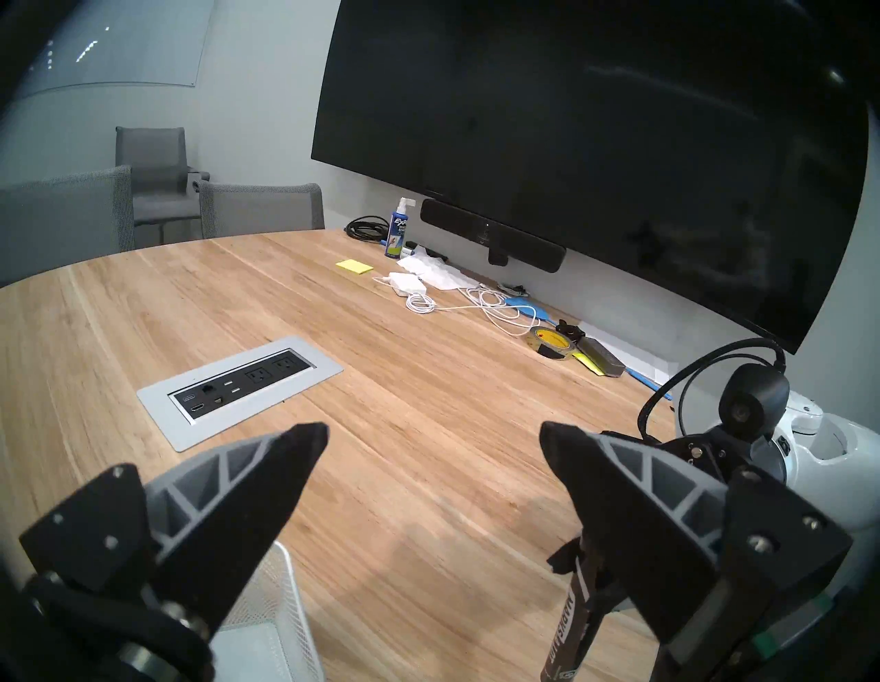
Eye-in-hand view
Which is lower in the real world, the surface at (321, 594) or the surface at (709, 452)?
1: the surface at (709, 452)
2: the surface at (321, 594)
2
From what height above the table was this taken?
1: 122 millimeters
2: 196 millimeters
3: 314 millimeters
3
